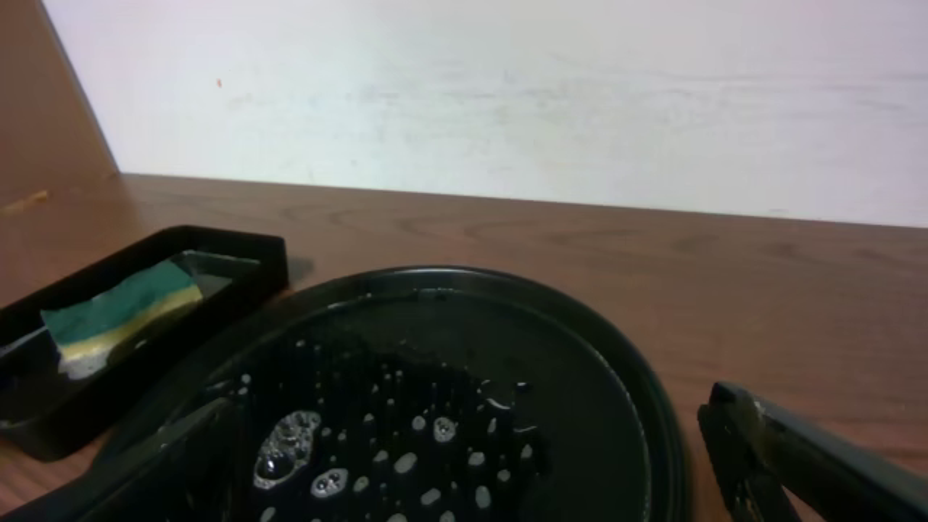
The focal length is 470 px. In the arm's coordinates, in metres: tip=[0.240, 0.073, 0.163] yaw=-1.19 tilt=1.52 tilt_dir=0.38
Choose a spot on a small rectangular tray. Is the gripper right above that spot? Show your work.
Small rectangular tray: pixel (60, 411)
Going straight down, the gripper lands: below the picture
Offset right in the picture ≈ -0.277 m
Offset up in the picture ≈ 0.156 m
Picture right, in the arm's axes = (cos(yaw), sin(yaw)) = (cos(-1.19), sin(-1.19)) = (0.372, -0.928)
Picture up, in the arm's axes = (-sin(yaw), cos(yaw)) = (0.928, 0.372)
Move = offset right × picture right + offset up × picture up = -0.277 × (0.372, -0.928) + 0.156 × (0.928, 0.372) = (0.042, 0.315) m
Target = tip + move = (0.240, 0.073) + (0.042, 0.315) = (0.282, 0.388) m
Length of the move = √(0.042² + 0.315²) = 0.318 m
Lined up (within 0.02 m)? 0.318 ≥ 0.02, so no
